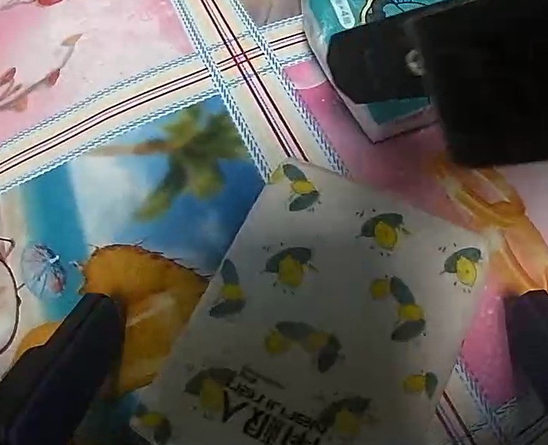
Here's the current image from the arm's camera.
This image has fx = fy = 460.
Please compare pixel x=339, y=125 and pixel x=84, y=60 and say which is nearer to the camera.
pixel x=339, y=125
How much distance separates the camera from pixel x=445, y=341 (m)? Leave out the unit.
0.11
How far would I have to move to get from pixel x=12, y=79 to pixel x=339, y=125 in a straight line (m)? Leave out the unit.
0.13
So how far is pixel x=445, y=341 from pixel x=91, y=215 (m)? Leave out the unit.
0.11
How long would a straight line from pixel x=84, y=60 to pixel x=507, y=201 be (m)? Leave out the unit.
0.16
